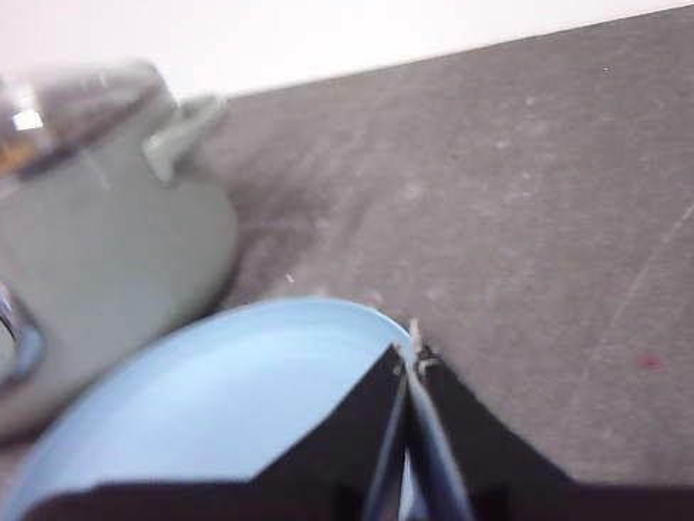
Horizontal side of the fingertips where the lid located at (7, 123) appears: left
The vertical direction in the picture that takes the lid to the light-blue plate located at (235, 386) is down.
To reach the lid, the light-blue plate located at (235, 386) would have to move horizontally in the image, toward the left.
